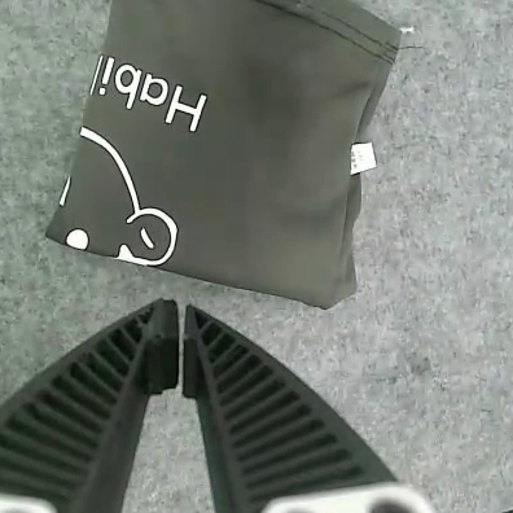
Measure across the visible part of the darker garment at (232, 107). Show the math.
Actual span ~ 14.1 cm
Edge pixels: (94, 75), (363, 138)
Span in pixels = sqrt((363 - 94)**2 + (138 - 75)**2) = 276 px
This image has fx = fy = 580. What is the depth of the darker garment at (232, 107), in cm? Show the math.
Distance from the camera = focal length * actual span / span in pixels = 580 * 14.1 / 276 = 29.6 cm
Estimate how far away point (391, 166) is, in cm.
34.1
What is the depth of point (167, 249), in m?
0.28
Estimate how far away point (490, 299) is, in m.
0.36
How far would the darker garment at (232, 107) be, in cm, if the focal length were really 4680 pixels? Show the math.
Distance from the camera = focal length * actual span / span in pixels = 4680 * 14.1 / 276 = 239.1 cm
